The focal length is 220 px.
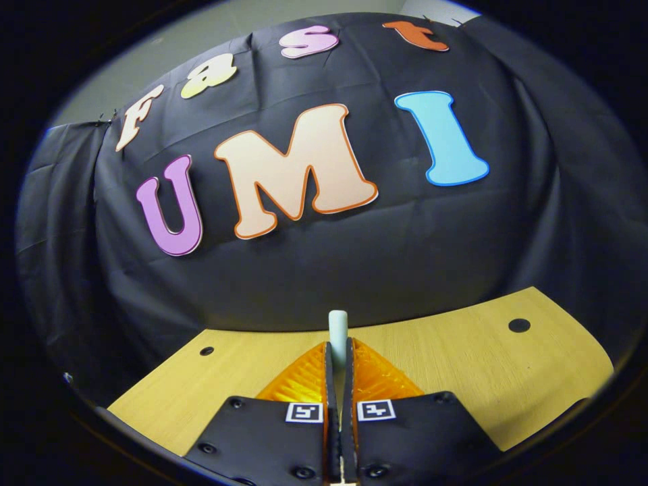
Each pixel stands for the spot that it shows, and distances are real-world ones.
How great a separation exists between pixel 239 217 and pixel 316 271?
9.46 inches

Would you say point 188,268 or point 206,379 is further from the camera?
point 188,268

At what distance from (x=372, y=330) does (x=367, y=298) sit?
3.74 inches

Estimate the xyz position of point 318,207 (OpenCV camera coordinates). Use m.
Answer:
(-0.013, -0.088, 0.467)

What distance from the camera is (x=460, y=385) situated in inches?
8.89

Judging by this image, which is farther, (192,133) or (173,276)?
(173,276)

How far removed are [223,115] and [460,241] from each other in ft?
2.35

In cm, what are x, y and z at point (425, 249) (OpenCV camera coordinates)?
(22.5, 1.5, 44.3)

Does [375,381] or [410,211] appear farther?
[410,211]

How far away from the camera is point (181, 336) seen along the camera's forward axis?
0.55 meters

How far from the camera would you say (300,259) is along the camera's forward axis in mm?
503

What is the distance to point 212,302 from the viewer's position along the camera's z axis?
56.9cm

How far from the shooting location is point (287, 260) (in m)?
0.51

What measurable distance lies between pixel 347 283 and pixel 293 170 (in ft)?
1.05

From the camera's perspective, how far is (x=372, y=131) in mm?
422

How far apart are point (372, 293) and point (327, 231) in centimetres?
19.9

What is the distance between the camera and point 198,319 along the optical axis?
22.54 inches

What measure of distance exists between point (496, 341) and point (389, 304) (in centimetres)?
28.0

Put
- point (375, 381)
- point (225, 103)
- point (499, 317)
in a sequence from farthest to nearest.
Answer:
1. point (225, 103)
2. point (499, 317)
3. point (375, 381)

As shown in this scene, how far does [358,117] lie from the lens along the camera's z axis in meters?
0.42

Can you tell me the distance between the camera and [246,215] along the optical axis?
496 millimetres

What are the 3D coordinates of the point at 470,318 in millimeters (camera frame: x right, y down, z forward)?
(336, 197, 389)

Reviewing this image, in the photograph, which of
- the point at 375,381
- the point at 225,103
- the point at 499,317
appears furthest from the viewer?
the point at 225,103
